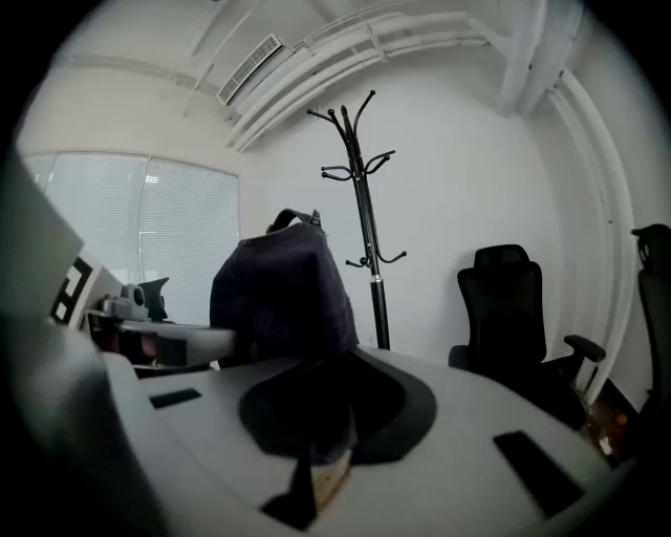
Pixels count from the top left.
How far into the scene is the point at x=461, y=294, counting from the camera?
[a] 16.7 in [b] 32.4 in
[b] 32.4 in
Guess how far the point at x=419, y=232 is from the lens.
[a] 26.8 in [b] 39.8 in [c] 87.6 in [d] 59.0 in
[b] 39.8 in
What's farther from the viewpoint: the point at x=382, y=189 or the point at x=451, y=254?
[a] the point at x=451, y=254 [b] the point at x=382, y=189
[b] the point at x=382, y=189
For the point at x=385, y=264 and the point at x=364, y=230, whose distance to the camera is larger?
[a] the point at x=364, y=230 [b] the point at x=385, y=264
[b] the point at x=385, y=264
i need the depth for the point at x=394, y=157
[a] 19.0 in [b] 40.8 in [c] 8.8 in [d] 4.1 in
[b] 40.8 in
